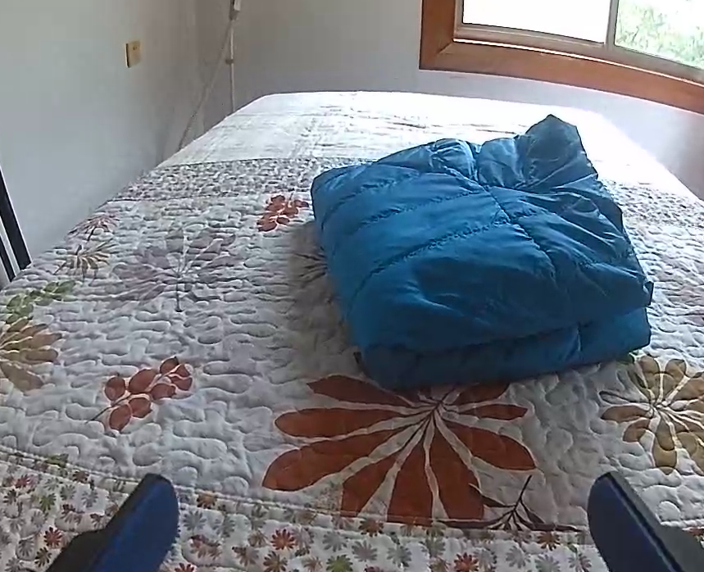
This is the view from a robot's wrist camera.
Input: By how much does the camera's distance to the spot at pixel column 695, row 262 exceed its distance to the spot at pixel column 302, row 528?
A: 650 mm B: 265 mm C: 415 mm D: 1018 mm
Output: B
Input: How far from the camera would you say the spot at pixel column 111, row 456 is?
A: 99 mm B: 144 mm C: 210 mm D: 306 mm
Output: D
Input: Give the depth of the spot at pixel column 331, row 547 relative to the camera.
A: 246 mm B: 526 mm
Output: A
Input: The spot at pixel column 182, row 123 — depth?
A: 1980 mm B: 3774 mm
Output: A
